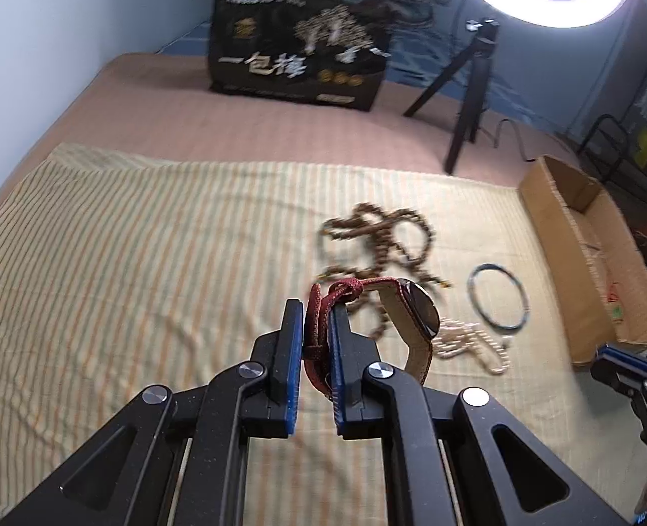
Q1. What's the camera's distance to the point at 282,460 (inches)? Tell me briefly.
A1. The point at 282,460 appears at a camera distance of 6.3 in.

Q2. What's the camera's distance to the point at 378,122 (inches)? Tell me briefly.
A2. The point at 378,122 appears at a camera distance of 15.3 in.

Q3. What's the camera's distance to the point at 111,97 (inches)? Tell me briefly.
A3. The point at 111,97 appears at a camera distance of 12.5 in.

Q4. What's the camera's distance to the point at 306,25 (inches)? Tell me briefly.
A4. The point at 306,25 appears at a camera distance of 11.8 in.

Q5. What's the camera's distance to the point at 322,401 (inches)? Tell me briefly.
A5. The point at 322,401 appears at a camera distance of 7.2 in.

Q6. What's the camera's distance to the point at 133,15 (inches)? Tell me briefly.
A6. The point at 133,15 appears at a camera distance of 14.0 in.

